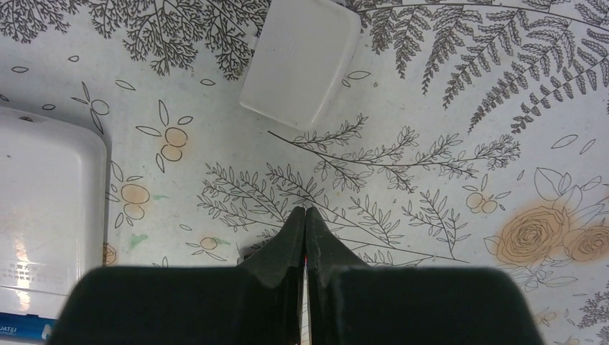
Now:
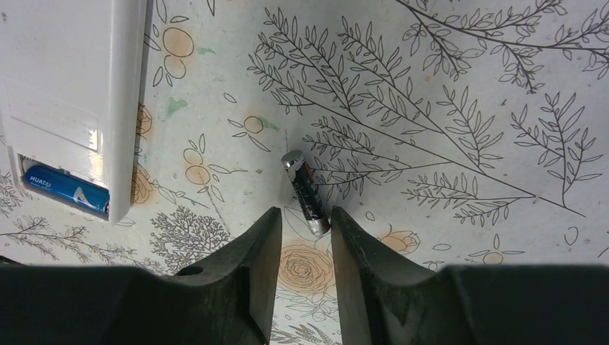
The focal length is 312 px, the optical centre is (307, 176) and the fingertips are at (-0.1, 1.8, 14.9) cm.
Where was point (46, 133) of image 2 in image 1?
[14, 289]
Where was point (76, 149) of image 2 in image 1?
[47, 297]
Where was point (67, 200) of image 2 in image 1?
[34, 339]
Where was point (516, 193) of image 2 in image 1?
[420, 256]
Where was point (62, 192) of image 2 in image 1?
[29, 334]
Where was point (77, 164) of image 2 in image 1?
[48, 309]
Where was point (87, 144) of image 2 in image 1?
[59, 291]
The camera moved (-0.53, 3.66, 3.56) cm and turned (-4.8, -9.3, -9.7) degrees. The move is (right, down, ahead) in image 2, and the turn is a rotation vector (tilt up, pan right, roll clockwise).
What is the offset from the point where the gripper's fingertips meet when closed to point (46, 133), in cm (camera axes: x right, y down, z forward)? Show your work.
In image 1: (14, 289)
Lens distortion: small
Corrected for the turn = (14, 289) rotated by (4.8, 9.3, 9.7) degrees = (91, 209)
Disparity in y = 209 - 133 = 76 px
Pixels from centre = 209 - 176 = 33 px
Depth = (focal length * move down - pixels from centre * move ahead) / disparity = (312 * 3.66 - 33 * 3.56) / 76 = (1141.92 - 117.48) / 76 = 1024.44 / 76 = 13.5 cm
Right of the camera: about -11.5 cm
Down from the camera: about -1.9 cm
Offset = (right, down, depth) - fingertips = (-11.5, -1.9, 13.5) - (-0.1, 1.8, 14.9) = (-11.4, -3.7, -1.4) cm
Would the fingertips close on that exact spot? no
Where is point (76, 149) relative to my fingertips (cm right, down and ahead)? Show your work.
In image 1: (47, 297)
Lens distortion: small
Corrected for the turn = (47, 297) rotated by (4.8, 9.3, 9.7) degrees = (115, 221)
Disparity in y = 221 - 149 = 72 px
Pixels from centre = 221 - 176 = 45 px
Depth = (focal length * move down - pixels from centre * move ahead) / disparity = (312 * 3.66 - 45 * 3.56) / 72 = (1141.92 - 160.2) / 72 = 981.72 / 72 = 13.6 cm
Right of the camera = (x - centre x) * depth / focal length = (76 - 307) * 13.6 / 312 = -10.1 cm
Down from the camera = (y - centre y) * depth / focal length = (149 - 176) * 13.6 / 312 = -1.2 cm
Offset = (right, down, depth) - fingertips = (-10.1, -1.2, 13.6) - (-0.1, 1.8, 14.9) = (-10.0, -3.0, -1.3) cm
Would the fingertips close on that exact spot? no
